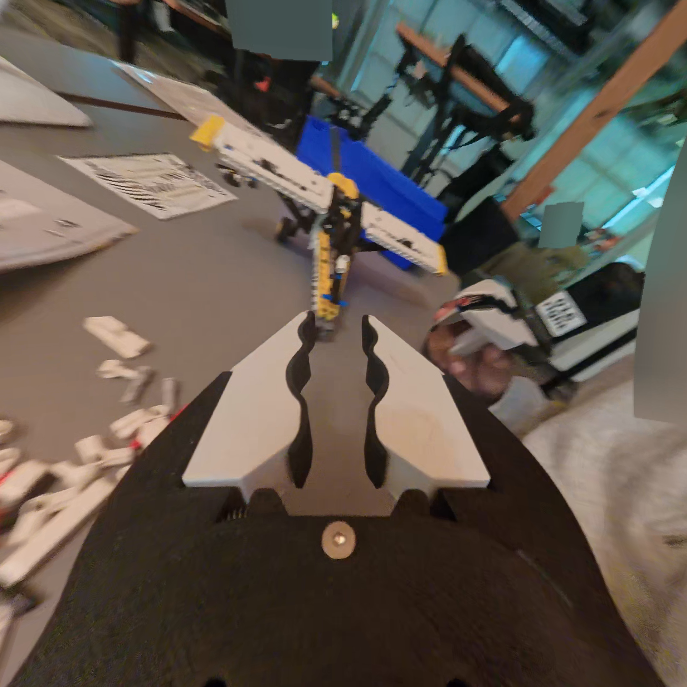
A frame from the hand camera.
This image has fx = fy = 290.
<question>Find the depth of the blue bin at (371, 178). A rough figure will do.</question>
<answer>approx. 18 inches</answer>
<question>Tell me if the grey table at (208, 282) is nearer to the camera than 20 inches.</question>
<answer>yes</answer>
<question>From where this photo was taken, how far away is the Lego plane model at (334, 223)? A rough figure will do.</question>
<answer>approx. 12 inches</answer>
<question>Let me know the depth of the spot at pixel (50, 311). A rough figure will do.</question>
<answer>approx. 7 inches</answer>
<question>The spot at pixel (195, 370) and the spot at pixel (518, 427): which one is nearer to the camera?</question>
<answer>the spot at pixel (195, 370)</answer>
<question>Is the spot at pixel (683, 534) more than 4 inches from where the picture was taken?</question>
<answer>yes</answer>
